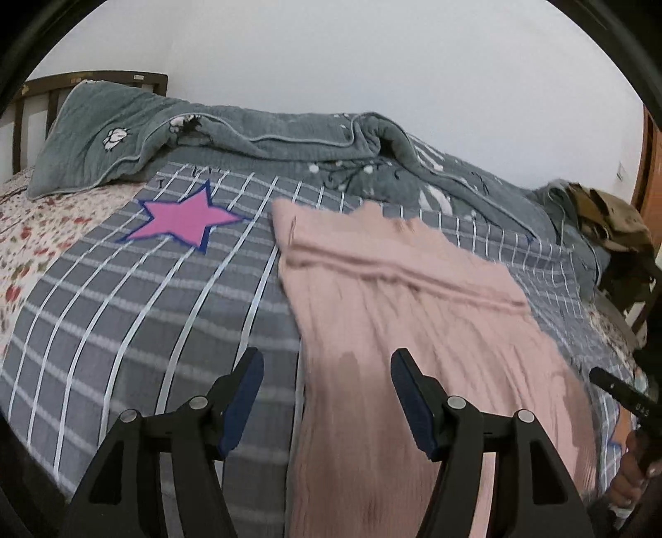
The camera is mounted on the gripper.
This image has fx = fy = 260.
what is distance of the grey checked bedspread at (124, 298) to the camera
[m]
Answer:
It's roughly 0.160 m from the lens.
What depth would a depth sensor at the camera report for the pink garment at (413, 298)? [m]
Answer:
0.243 m from the camera.
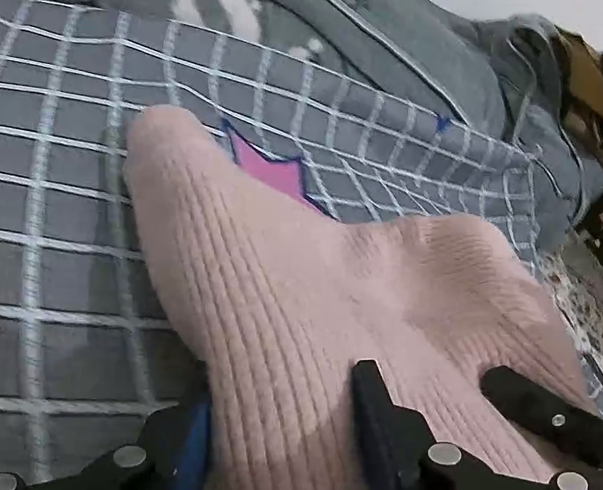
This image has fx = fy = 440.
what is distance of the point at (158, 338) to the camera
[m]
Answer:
It's roughly 0.170 m from the lens.
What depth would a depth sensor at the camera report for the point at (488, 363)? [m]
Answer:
0.175 m from the camera.
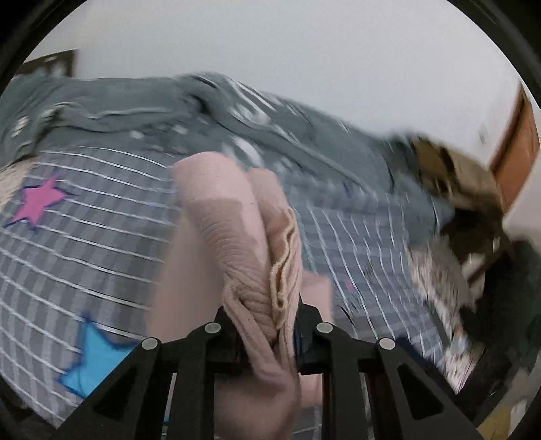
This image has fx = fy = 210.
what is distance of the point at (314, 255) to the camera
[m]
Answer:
It's roughly 0.372 m from the lens.
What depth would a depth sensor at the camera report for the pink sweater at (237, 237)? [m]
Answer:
0.104 m from the camera.
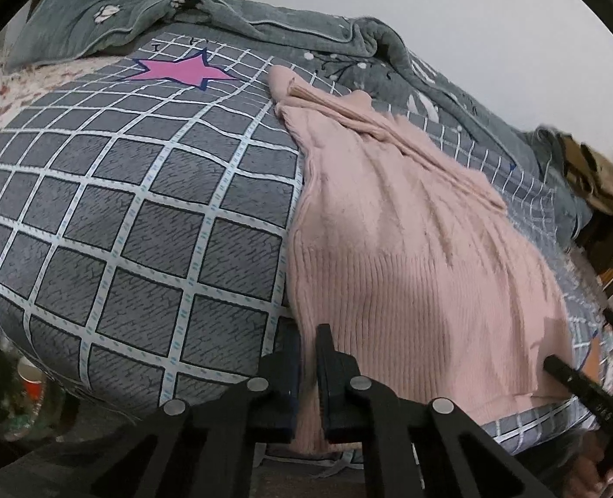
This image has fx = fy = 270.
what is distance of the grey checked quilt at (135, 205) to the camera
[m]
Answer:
It's roughly 0.117 m from the lens.
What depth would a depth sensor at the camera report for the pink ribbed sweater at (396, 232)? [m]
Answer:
0.153 m from the camera.
